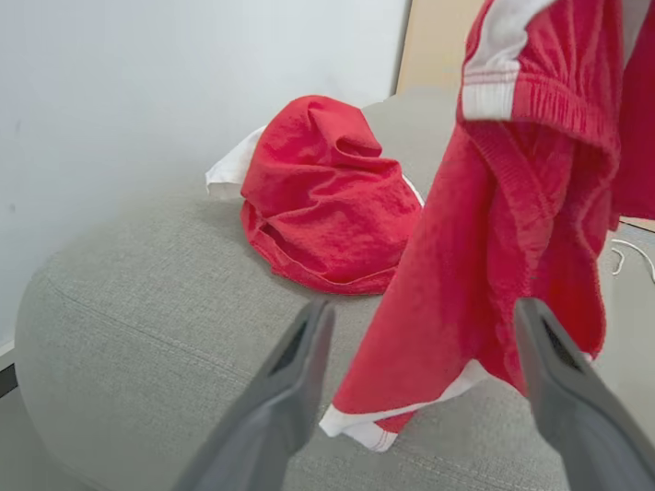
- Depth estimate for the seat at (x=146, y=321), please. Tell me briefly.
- About 391 mm from the camera.
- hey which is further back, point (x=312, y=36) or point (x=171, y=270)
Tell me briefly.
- I think point (x=312, y=36).
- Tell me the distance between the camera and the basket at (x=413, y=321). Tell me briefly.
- The camera can't see the basket from here.
